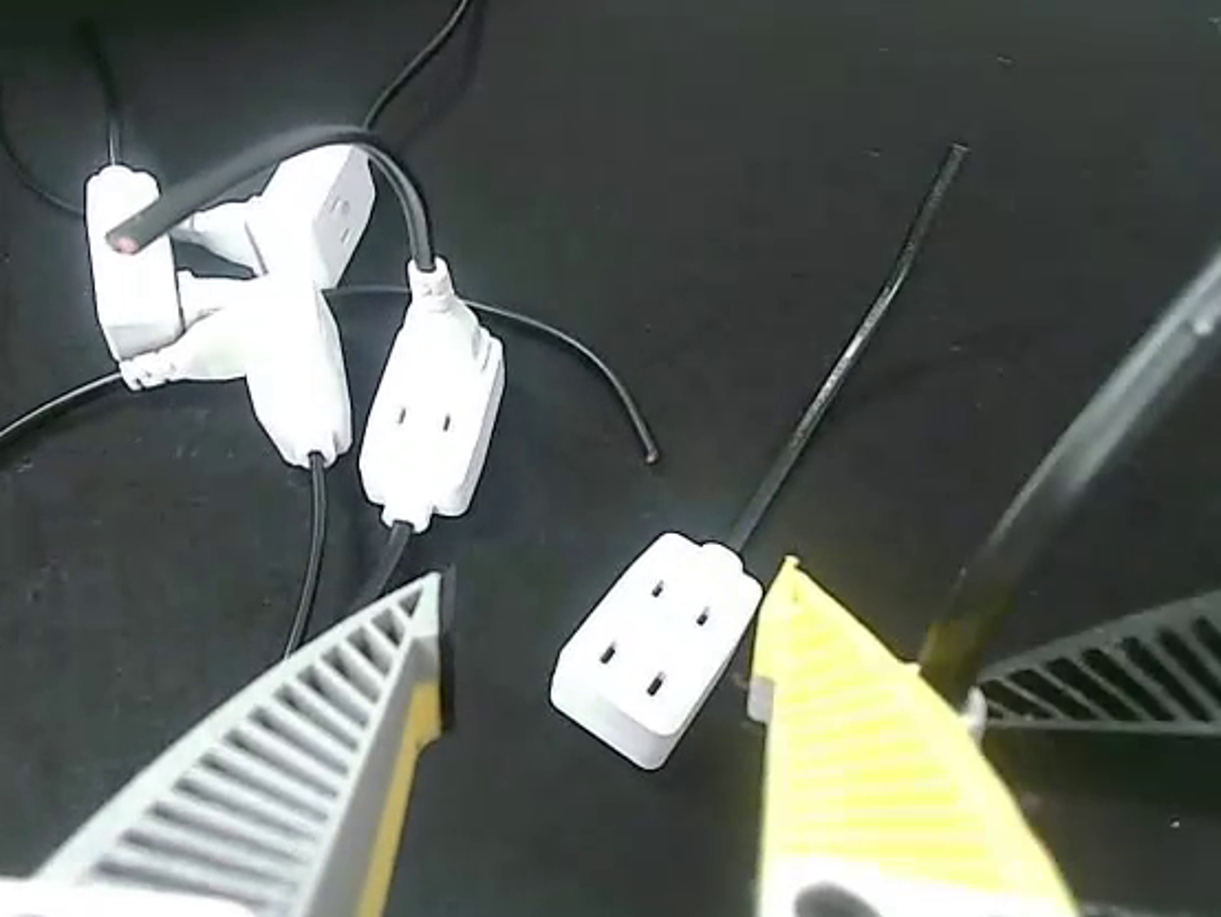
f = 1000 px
(1) The white plug at 642,664: how wide?
(A) 3.0 centimeters
(B) 2.0 centimeters
Solution: (A) 3.0 centimeters
(2) Okay, and how long is the white plug at 642,664?
(A) 11.3 centimeters
(B) 24.3 centimeters
(C) 5.3 centimeters
(D) 2.4 centimeters
Solution: (C) 5.3 centimeters
